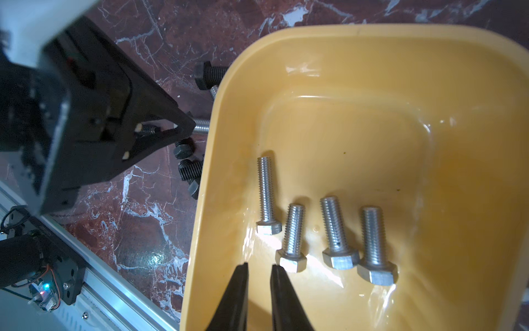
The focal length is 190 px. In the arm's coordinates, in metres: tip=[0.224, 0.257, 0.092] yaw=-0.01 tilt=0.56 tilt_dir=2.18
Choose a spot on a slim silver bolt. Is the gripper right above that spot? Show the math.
Slim silver bolt: pixel (269, 225)
Spot straight below the gripper: (286, 228)
Gap right in the picture ~ -0.014 m
Gap up in the picture ~ 0.003 m
Picture right, in the arm's axes = (cos(yaw), sin(yaw)) = (cos(-0.01), sin(-0.01)) = (1.000, -0.010)
Picture up, in the arm's axes = (-sin(yaw), cos(yaw)) = (0.010, 1.000)
Move = gap right * picture right + gap up * picture up = -0.014 * (1.000, -0.010) + 0.003 * (0.010, 1.000) = (-0.014, 0.003) m
New position = tip + move = (0.224, 0.257) + (-0.014, 0.003) = (0.210, 0.260) m
Length of the move = sqrt((-0.014)**2 + 0.003**2) = 0.014 m
Lined up (within 0.02 m)? 0.014 < 0.02, so yes
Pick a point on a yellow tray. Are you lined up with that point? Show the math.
Yellow tray: pixel (386, 114)
Spot straight below the gripper: (286, 228)
Gap right in the picture ~ 0.075 m
Gap up in the picture ~ 0.089 m
Picture right, in the arm's axes = (cos(yaw), sin(yaw)) = (cos(-0.01), sin(-0.01)) = (1.000, -0.010)
Picture up, in the arm's axes = (-sin(yaw), cos(yaw)) = (0.010, 1.000)
Move = gap right * picture right + gap up * picture up = 0.075 * (1.000, -0.010) + 0.089 * (0.010, 1.000) = (0.076, 0.088) m
New position = tip + move = (0.224, 0.257) + (0.076, 0.088) = (0.300, 0.345) m
Length of the move = sqrt(0.076**2 + 0.088**2) = 0.116 m
Lined up (within 0.02 m)? 0.116 >= 0.02, so no
